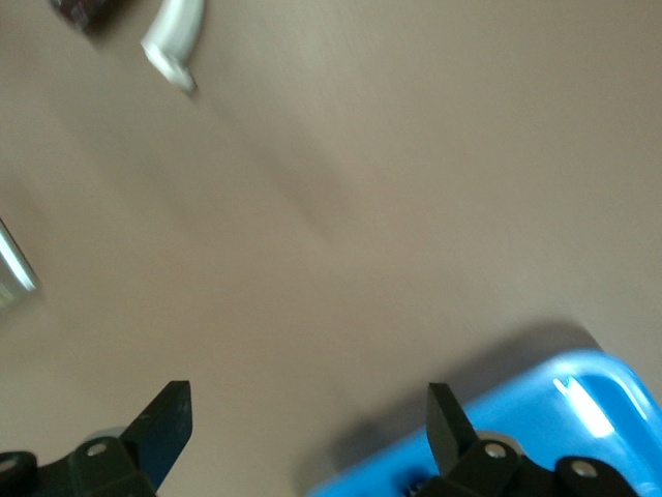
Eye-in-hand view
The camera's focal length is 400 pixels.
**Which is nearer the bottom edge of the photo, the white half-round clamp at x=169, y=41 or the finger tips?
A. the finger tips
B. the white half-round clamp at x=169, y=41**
A

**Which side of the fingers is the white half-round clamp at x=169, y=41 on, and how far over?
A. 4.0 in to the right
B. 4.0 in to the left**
B

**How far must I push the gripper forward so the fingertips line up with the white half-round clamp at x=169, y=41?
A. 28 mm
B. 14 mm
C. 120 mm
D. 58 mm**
C

